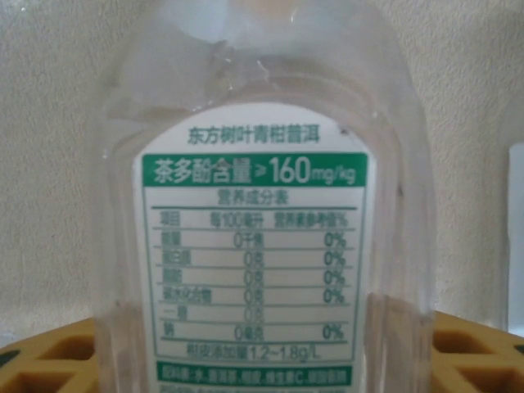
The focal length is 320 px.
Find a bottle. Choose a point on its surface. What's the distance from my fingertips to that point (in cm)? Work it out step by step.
Where the fingertips would meet: pixel (261, 310), depth ≈ 9.4 cm
Bottle: pixel (264, 205), depth ≈ 5.5 cm
Ahead = object depth - fingertip depth = 5.5 - 9.4 = -3.9 cm
Right of the fingertips ≈ 0.0 cm
Down from the fingertips ≈ -3.2 cm
Straight-line distance = √(ahead² + right² + down²) = √((-3.9)² + 0.0² + (-3.2)²) = 5.0 cm
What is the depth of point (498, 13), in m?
0.093
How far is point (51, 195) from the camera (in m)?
0.101
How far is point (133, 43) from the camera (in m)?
0.094
